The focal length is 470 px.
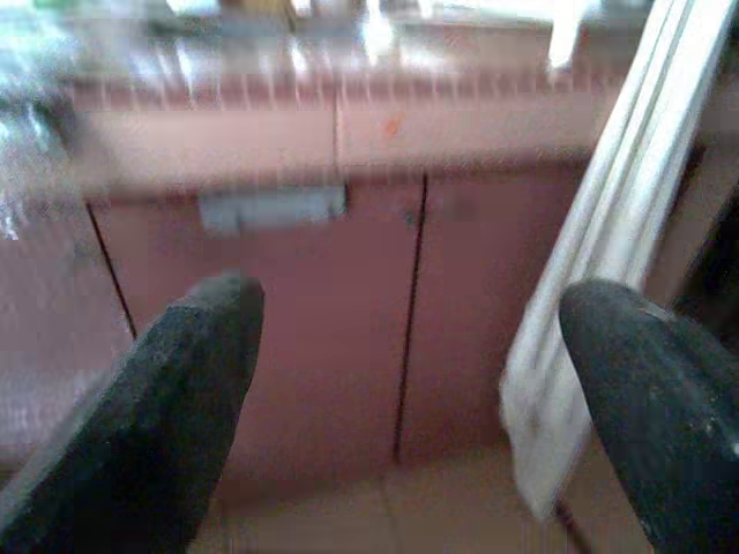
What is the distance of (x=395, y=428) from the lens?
782mm

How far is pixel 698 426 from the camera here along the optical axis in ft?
0.201

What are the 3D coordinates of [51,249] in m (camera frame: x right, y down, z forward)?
(-0.256, -0.015, 0.374)

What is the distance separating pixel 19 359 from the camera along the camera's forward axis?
0.447m

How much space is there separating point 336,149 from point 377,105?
0.164ft

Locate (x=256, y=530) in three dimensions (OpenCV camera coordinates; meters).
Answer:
(-0.198, 0.475, 0.832)

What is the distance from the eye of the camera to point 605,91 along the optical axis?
1.427 feet

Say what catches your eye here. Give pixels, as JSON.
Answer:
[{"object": "cabinet doors", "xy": [348, 312]}]

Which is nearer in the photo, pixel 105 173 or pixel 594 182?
pixel 105 173

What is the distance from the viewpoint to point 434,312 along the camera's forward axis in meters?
0.635

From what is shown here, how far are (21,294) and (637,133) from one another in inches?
22.59

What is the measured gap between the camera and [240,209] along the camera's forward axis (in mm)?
451

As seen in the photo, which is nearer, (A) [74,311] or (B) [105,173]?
(B) [105,173]

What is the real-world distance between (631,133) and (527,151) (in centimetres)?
9.7

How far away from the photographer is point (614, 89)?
0.437 meters

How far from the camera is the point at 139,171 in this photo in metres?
0.364

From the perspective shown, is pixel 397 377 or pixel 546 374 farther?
pixel 397 377

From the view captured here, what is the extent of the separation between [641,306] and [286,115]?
1.112ft
